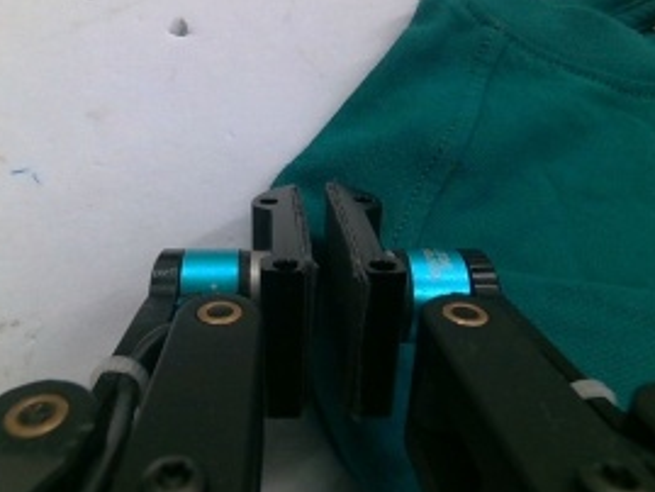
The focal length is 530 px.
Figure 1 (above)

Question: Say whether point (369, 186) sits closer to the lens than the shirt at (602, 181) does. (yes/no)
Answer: yes

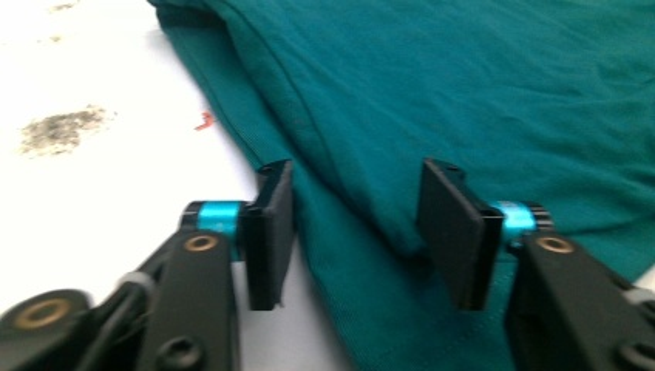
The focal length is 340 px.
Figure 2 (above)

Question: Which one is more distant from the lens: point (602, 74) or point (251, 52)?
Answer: point (602, 74)

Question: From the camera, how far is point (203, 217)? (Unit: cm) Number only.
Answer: 7.8

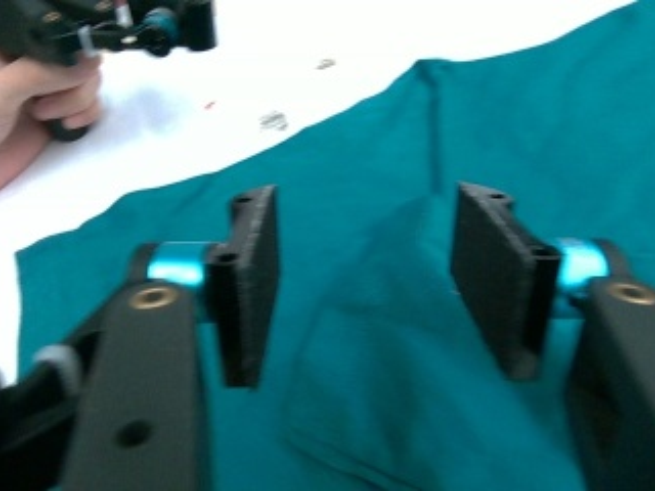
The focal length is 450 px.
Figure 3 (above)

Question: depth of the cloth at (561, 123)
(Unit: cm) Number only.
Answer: 20.6

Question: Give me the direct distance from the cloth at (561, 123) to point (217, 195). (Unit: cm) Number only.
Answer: 16.9

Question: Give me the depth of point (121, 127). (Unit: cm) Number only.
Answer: 29.0

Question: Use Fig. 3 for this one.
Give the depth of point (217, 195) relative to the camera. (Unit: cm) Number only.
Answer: 22.7

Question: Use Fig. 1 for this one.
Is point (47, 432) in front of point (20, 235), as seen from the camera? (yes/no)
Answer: yes

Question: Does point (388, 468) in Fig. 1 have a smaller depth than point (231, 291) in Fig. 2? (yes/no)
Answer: no

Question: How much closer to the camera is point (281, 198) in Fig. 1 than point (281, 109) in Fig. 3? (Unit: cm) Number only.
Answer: 17.2

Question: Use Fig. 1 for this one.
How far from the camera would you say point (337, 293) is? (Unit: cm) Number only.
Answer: 9.1

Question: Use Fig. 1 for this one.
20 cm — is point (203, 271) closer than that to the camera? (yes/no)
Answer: yes

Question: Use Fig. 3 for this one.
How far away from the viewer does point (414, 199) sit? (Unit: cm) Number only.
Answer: 19.9

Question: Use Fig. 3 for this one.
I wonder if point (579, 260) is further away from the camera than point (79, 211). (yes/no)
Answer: no

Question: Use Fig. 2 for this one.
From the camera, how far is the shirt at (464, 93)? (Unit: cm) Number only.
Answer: 13.9

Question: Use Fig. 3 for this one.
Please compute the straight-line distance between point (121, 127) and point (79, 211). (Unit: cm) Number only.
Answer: 7.5

